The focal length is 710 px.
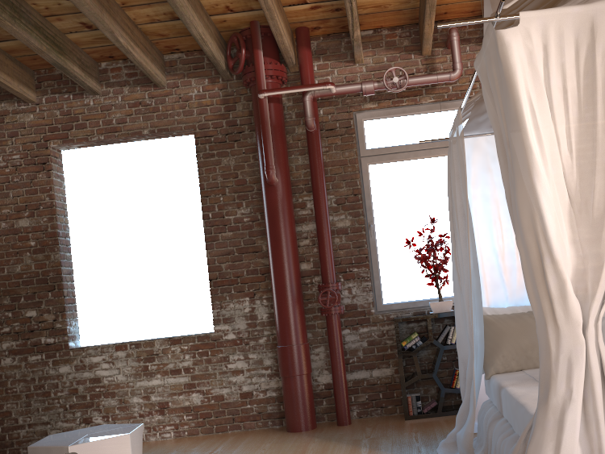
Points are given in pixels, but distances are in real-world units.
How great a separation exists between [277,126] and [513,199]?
352cm

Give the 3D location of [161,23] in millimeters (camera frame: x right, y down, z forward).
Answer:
(-1115, -1615, 5930)

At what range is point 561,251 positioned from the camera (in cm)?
255

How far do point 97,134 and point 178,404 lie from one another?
8.19 feet

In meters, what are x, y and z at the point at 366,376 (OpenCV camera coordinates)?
(0.56, 1.30, 6.09)

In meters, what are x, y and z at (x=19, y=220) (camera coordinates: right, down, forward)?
(-2.49, -0.05, 6.61)

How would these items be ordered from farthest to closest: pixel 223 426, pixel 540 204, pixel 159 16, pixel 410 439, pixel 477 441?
pixel 223 426 → pixel 159 16 → pixel 410 439 → pixel 477 441 → pixel 540 204

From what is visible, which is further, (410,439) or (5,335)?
(5,335)

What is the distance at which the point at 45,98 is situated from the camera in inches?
263

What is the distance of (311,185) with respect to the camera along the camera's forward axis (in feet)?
19.9

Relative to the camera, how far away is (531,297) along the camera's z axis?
2.70 meters

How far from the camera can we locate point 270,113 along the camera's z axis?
6073 mm

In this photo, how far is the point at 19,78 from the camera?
21.1 feet

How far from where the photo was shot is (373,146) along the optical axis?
6.34 metres

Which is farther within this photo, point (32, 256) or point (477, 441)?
point (32, 256)

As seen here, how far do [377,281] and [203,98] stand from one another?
7.30ft

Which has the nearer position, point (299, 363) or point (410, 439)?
point (410, 439)

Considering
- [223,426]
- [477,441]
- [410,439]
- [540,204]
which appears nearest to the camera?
[540,204]

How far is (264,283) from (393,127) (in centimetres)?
179

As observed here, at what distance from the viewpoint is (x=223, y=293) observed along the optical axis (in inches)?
249

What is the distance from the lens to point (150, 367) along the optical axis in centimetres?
635

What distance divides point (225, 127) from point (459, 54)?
6.96ft

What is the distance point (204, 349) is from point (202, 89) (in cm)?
229
